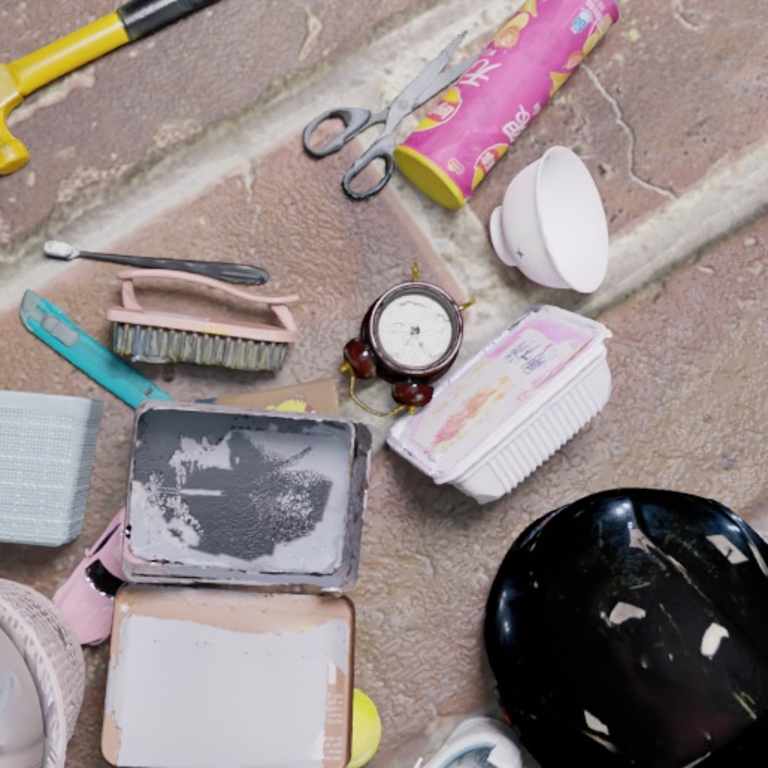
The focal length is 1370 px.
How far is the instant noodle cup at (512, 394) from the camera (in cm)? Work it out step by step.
Edge pixels: (430, 479), (603, 325)
Actual size across the line of sight ≈ 17.8 cm
Size in the image = sqrt((603 - 430)^2 + (479 - 325)^2) = 232 px
Depth = focal length * actual size / size in the image = 1370 * 17.8 / 232 = 105.1 cm
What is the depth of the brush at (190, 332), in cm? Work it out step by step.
Edge pixels: (106, 312), (297, 328)
Actual size across the line of sight ≈ 14.9 cm
Size in the image = sqrt((297 - 106)^2 + (328 - 312)^2) = 192 px
Depth = focal length * actual size / size in the image = 1370 * 14.9 / 192 = 106.3 cm
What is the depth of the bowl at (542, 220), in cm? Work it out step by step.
Edge pixels: (559, 145), (559, 289)
Actual size across the line of sight ≈ 11.5 cm
Size in the image = 289 - 145 = 144 px
Depth = focal length * actual size / size in the image = 1370 * 11.5 / 144 = 109.4 cm
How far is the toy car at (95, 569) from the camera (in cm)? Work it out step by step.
Edge pixels: (124, 507), (86, 646)
Actual size across the line of sight ≈ 11.1 cm
Size in the image = sqrt((124 - 86)^2 + (646 - 507)^2) = 144 px
Depth = focal length * actual size / size in the image = 1370 * 11.1 / 144 = 105.6 cm
